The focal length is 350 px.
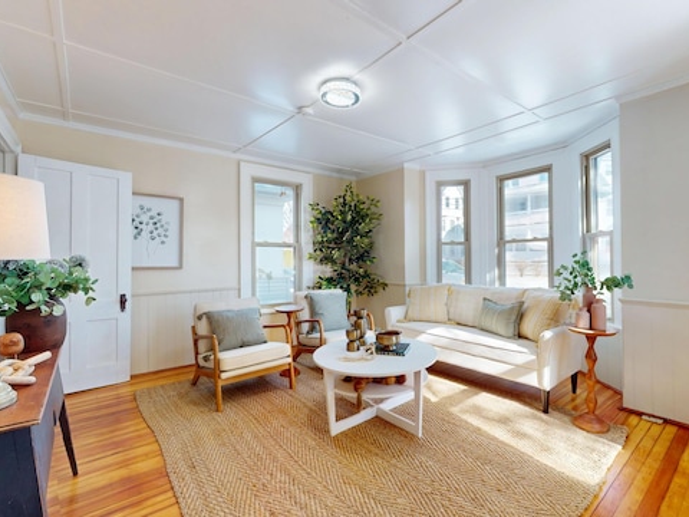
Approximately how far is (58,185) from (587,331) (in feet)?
14.6

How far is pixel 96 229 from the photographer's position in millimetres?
3423

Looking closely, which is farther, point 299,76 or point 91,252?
point 91,252

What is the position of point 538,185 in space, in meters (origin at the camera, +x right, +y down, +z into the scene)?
(2.35, -0.87, 4.00)

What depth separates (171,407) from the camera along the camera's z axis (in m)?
2.95

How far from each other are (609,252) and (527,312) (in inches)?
38.0

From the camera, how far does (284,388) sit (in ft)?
10.7

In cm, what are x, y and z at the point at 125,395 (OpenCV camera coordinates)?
(-190, 121, 325)

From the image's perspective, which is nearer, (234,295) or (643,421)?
(643,421)

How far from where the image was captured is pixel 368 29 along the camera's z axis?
191 centimetres

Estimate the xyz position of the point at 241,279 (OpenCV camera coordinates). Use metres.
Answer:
(-1.21, 0.25, 4.33)

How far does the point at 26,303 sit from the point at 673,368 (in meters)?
4.12

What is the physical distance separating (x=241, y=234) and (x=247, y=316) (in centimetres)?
134

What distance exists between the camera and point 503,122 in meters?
3.15

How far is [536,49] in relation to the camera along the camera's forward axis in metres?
2.01

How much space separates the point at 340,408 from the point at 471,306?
70.7 inches

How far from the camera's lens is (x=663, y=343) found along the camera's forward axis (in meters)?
2.39

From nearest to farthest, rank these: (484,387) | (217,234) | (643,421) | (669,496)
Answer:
(669,496)
(643,421)
(484,387)
(217,234)

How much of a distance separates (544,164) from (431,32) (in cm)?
270

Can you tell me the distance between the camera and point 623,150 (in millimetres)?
2585

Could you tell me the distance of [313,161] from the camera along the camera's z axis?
15.0ft

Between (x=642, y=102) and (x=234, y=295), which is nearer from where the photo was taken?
(x=642, y=102)

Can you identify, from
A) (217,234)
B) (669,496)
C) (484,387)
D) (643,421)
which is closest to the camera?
(669,496)
